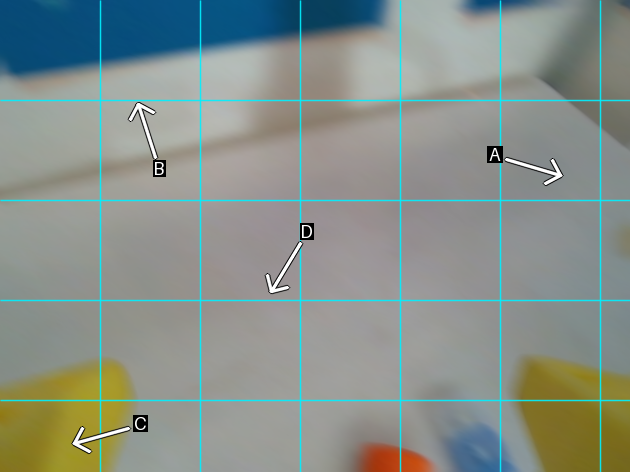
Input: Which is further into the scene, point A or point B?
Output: Point A is deeper.
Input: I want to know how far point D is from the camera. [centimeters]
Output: 40.0 cm from the camera.
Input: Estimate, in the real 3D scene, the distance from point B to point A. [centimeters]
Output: 56.7 cm
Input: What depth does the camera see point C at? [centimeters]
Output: 7.5 cm.
